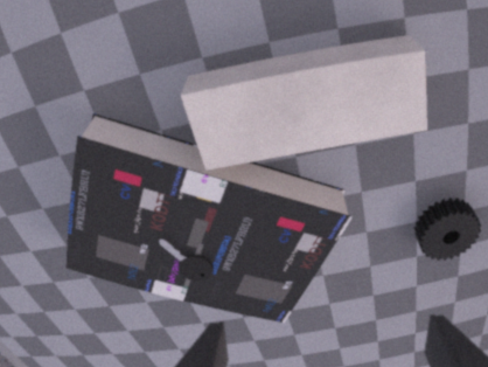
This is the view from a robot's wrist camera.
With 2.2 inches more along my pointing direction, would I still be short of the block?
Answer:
Yep.
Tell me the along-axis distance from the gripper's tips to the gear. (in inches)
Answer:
7.2 inches.
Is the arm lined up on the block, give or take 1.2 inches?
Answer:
Nope.
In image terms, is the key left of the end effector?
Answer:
Yep.
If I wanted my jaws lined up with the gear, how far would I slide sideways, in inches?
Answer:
Right by 4.2 inches.
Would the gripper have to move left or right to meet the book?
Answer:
Left.
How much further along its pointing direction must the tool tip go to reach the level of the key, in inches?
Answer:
6.4 inches.
